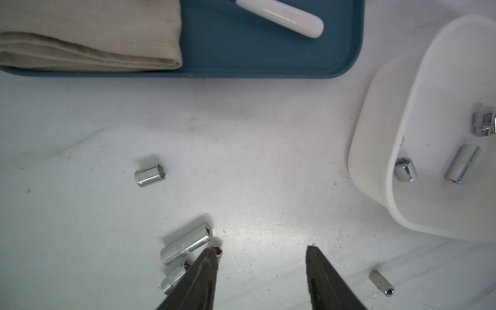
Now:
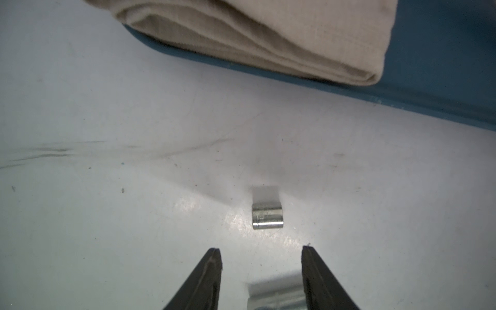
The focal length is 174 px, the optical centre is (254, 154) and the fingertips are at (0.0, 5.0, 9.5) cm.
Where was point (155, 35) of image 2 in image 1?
[15, 65]
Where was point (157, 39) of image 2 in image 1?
[19, 68]
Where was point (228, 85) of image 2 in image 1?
[93, 90]
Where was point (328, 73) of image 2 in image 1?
[148, 65]
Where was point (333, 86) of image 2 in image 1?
[163, 73]
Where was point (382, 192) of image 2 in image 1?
[234, 138]
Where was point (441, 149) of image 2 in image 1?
[260, 98]
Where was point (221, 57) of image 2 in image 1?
[72, 71]
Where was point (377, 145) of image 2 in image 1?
[216, 105]
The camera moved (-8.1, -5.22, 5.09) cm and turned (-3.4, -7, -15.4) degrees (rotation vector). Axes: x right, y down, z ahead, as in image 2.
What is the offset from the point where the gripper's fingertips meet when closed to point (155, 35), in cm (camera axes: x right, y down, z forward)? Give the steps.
In image 1: (15, 65)
Lens distortion: small
Corrected for the turn = (15, 65) rotated by (3.4, 7, 15.4) degrees = (89, 12)
Disparity in x = 89 - 155 = -66 px
Pixels from centre = 89 - 254 = -165 px
Depth = (focal length * move right - pixels from centre * move ahead) / disparity = (174 * (-8.1) - (-165) * 5.09) / (-66) = (-1409.4 - (-839.85)) / (-66) = -569.55 / (-66) = 8.6 cm
Right of the camera: about -4.9 cm
Down from the camera: about -5.5 cm
From the fingertips = (right, down, depth) - fingertips = (-4.9, -5.5, 8.6) - (0.0, 5.0, 9.5) = (-4.9, -10.5, -0.9) cm
Between the fingers? no
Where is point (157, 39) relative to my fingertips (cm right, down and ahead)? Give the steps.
In image 1: (19, 68)
Lens distortion: small
Corrected for the turn = (19, 68) rotated by (3.4, 7, 15.4) degrees = (91, 15)
Disparity in x = 91 - 157 = -66 px
Pixels from centre = 91 - 254 = -163 px
Depth = (focal length * move right - pixels from centre * move ahead) / disparity = (174 * (-8.1) - (-163) * 5.09) / (-66) = (-1409.4 - (-829.67)) / (-66) = -579.73 / (-66) = 8.8 cm
Right of the camera: about -4.9 cm
Down from the camera: about -5.4 cm
From the fingertips = (right, down, depth) - fingertips = (-4.9, -5.4, 8.8) - (0.0, 5.0, 9.5) = (-4.9, -10.4, -0.7) cm
Between the fingers? no
